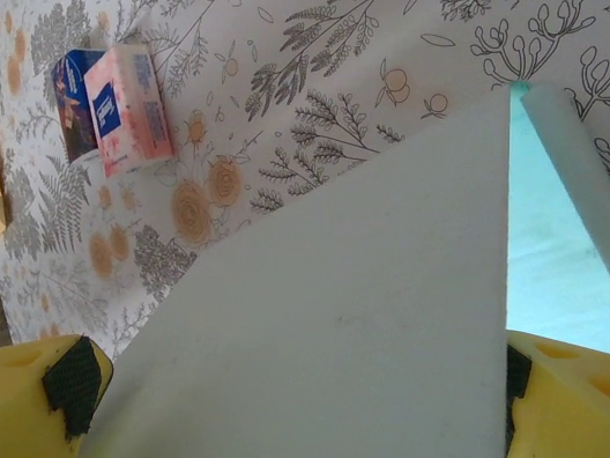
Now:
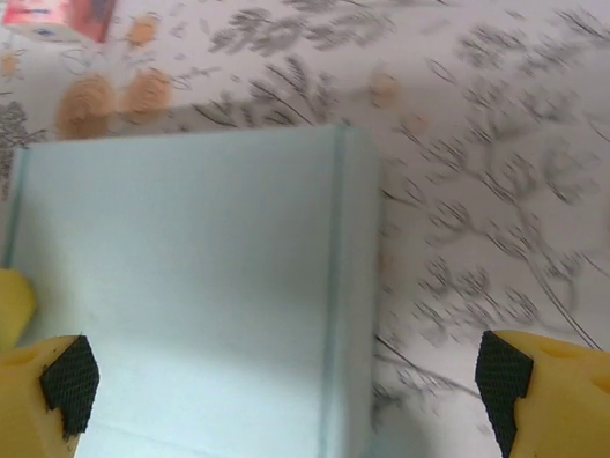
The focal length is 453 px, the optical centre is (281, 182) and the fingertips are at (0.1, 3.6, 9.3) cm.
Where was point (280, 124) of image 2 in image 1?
[328, 156]
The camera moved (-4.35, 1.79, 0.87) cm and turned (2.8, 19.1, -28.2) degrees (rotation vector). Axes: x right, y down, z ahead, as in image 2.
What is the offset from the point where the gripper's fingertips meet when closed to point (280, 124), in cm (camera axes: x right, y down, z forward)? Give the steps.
In image 1: (328, 156)
Lens distortion: small
With the camera's turn undone = (328, 156) rotated by (-2.8, -19.1, 28.2) degrees = (183, 166)
Parallax in x = 183 - 280 = -97 px
Pixels from centre = 183 - 281 = -98 px
Depth = (focal length * move right - pixels from centre * move ahead) / parallax = (453 * (-4.35) - (-98) * 0.87) / (-97) = (-1970.55 - (-85.26)) / (-97) = -1885.29 / (-97) = 19.4 cm
Right of the camera = (x - centre x) * depth / focal length = (280 - 281) * 19.4 / 453 = 0.0 cm
Down from the camera = (y - centre y) * depth / focal length = (124 - 182) * 19.4 / 453 = -2.5 cm
Offset = (right, down, depth) - fingertips = (0.0, -2.5, 19.4) - (0.1, 3.6, 9.3) = (-0.1, -6.1, 10.1) cm
Between the fingers? no
